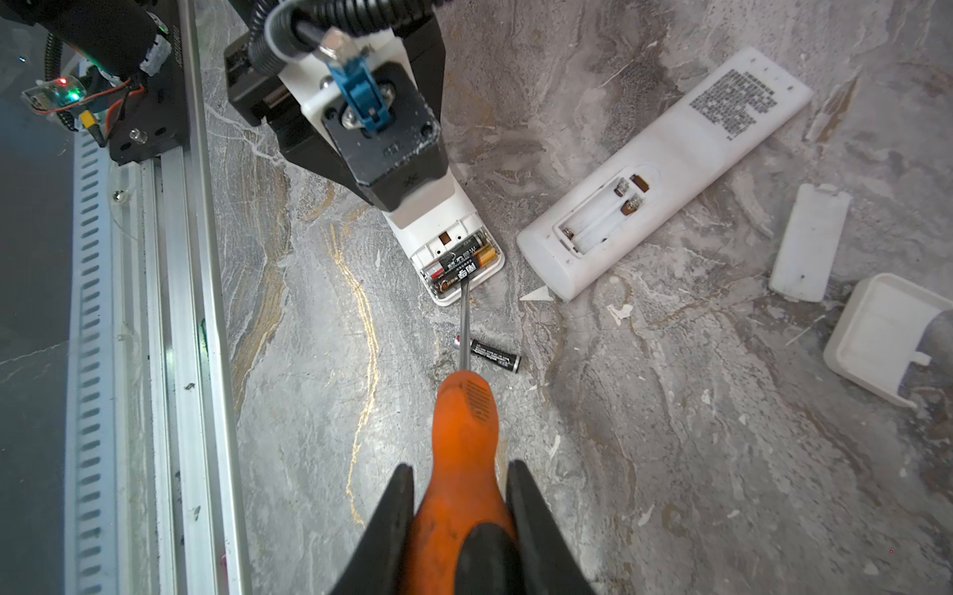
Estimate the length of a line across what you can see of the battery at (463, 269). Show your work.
Actual size ~ 4.5 cm
Opposite edges: (435, 289), (495, 249)
Size in the image = sqrt((495 - 435)**2 + (289 - 249)**2) = 72 px
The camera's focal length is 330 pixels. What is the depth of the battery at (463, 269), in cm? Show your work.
Distance = focal length * actual size / size in the image = 330 * 4.5 / 72 = 20.6 cm
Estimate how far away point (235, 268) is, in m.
0.254
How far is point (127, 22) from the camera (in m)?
0.270
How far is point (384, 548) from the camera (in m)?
0.064
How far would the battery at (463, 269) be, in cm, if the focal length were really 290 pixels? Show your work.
Distance = focal length * actual size / size in the image = 290 * 4.5 / 72 = 18.1 cm
